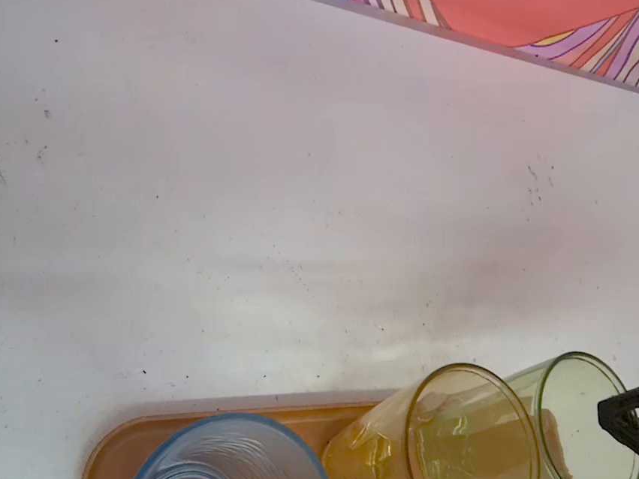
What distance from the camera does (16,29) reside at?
400 mm

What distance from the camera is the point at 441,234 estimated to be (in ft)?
1.57

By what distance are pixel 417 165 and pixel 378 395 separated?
221 mm

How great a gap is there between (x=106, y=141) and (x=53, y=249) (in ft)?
0.28

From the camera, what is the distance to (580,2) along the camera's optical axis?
25.02 inches

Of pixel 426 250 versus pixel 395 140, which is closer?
pixel 426 250

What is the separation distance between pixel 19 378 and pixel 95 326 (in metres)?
0.05

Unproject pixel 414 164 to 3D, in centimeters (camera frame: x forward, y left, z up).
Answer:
(50.0, -9.5, 6.6)

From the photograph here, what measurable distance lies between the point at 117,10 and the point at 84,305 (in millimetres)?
232

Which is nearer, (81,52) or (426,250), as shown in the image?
(81,52)

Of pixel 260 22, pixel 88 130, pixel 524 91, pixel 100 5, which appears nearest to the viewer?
pixel 88 130

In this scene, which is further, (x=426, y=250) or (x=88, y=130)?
(x=426, y=250)

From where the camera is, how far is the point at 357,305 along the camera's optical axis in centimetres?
41.1

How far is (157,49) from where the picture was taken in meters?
0.44

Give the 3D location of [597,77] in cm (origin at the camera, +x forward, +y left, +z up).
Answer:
(74.2, -41.1, 21.8)

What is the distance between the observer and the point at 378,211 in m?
0.46

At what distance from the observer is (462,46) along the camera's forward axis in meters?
0.61

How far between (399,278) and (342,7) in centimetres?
28.8

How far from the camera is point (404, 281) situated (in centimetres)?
43.8

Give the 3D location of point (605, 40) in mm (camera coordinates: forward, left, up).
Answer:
(690, -391, 249)

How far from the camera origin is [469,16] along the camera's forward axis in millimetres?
629

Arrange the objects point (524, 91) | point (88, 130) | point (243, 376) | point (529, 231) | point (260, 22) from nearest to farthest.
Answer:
1. point (243, 376)
2. point (88, 130)
3. point (260, 22)
4. point (529, 231)
5. point (524, 91)
